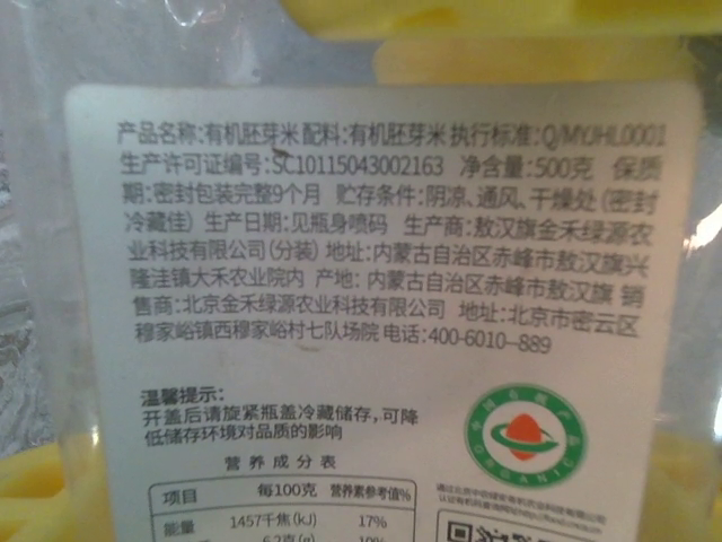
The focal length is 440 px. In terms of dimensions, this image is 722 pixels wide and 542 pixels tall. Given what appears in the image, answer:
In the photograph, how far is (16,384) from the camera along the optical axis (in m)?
0.321

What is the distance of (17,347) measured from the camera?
338mm

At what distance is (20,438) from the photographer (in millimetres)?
299

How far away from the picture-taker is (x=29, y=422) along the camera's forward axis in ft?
1.001

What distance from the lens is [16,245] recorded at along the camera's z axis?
0.394 metres

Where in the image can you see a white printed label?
(372, 225)
